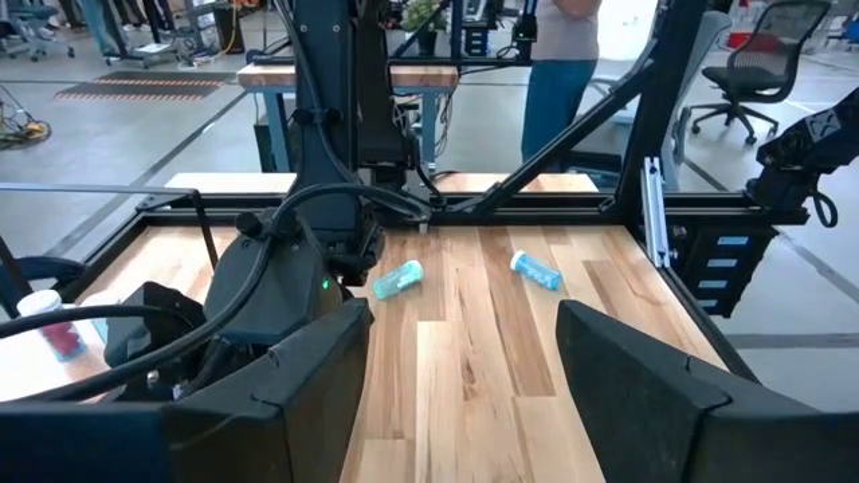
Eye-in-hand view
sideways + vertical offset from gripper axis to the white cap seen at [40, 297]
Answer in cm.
left: 33.9, then down: 10.9
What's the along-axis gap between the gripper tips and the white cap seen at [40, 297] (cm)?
22.6
